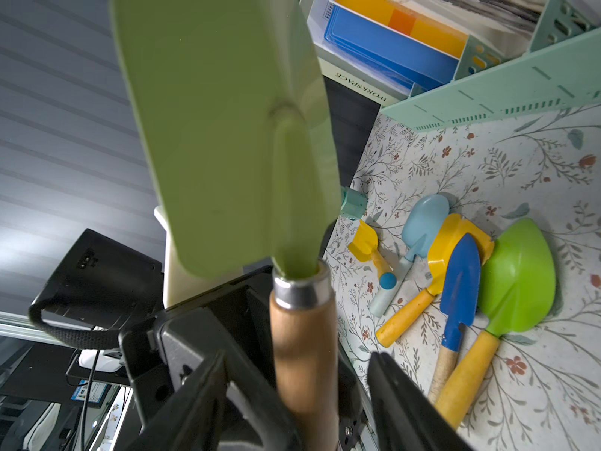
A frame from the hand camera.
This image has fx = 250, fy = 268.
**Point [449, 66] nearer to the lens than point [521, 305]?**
nope

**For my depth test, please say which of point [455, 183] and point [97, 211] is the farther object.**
point [97, 211]

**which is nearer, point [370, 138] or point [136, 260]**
point [136, 260]

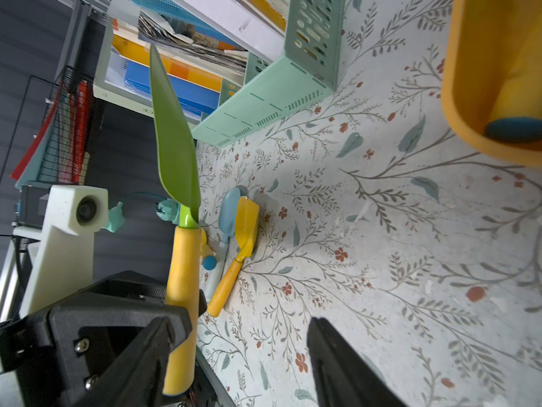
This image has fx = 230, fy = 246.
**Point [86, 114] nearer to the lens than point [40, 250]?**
nope

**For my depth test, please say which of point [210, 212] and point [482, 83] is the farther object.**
point [210, 212]

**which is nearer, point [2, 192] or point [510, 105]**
point [510, 105]

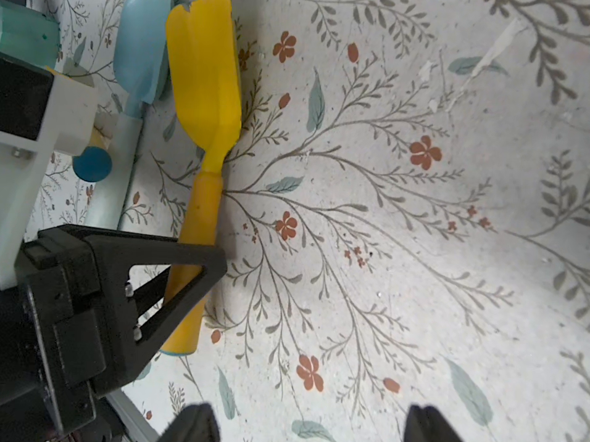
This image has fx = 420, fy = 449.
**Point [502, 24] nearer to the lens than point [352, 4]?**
yep

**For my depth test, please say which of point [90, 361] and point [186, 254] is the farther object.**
point [186, 254]

